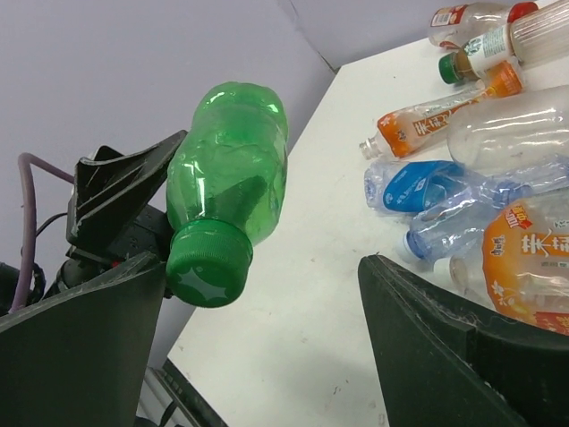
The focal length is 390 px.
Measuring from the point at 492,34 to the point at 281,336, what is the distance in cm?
47.1

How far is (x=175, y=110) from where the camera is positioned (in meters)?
0.700

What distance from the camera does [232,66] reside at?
761mm

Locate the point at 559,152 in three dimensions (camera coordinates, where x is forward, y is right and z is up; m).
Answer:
(0.362, 0.251, 0.056)

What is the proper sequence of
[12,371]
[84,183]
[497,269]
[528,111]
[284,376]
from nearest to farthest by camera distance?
[12,371]
[84,183]
[497,269]
[528,111]
[284,376]

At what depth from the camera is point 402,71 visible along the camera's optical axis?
690 millimetres

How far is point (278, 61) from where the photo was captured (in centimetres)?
82.2

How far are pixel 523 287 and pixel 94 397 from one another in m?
0.285

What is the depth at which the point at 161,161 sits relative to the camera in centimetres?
20.8

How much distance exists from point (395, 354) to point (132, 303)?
0.078m

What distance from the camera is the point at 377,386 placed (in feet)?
1.264

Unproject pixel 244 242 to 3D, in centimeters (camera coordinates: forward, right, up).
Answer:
(14.4, -1.5, -1.1)

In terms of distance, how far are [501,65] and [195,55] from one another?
506 mm

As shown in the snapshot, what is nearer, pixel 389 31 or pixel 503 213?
pixel 503 213

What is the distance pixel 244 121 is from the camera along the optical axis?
0.597ft

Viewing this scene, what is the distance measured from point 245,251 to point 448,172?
0.362m

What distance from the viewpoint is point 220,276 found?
134 mm

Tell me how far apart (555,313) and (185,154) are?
267 mm

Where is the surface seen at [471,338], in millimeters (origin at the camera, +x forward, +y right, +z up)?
(73, 35, -23)

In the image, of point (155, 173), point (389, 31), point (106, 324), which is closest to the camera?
point (106, 324)

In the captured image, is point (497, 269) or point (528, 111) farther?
point (528, 111)

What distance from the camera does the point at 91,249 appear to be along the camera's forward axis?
0.701ft

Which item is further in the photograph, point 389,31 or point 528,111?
point 389,31
